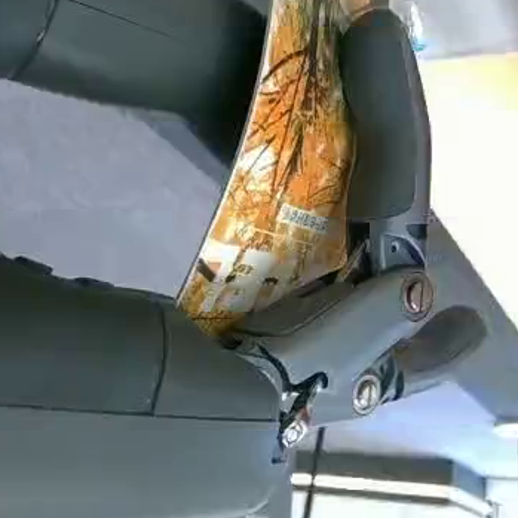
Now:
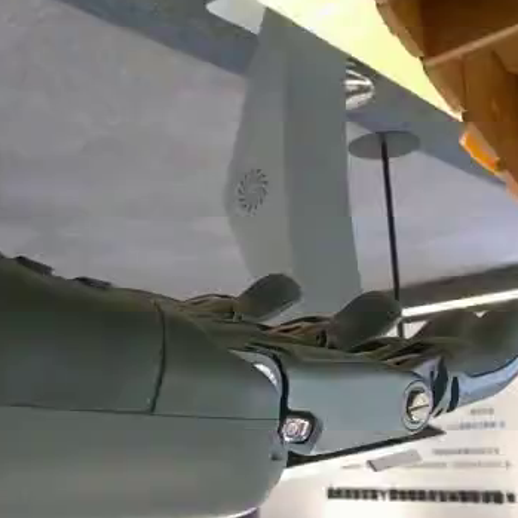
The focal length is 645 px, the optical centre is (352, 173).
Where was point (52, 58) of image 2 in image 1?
[49, 121]
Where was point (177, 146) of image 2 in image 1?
[137, 242]
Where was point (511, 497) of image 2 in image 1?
out of view
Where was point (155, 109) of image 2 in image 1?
[130, 199]
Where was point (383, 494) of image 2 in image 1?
out of view
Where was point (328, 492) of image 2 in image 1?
out of view
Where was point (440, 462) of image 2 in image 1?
out of view
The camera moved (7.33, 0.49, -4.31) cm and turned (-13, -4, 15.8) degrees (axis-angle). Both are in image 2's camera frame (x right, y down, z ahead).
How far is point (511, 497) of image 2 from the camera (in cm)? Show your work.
Same point in image 1: out of view, so can't triangulate
Depth ≈ 505.8 cm
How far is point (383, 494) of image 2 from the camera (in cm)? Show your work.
Same point in image 1: out of view, so can't triangulate
Depth ≈ 576.2 cm
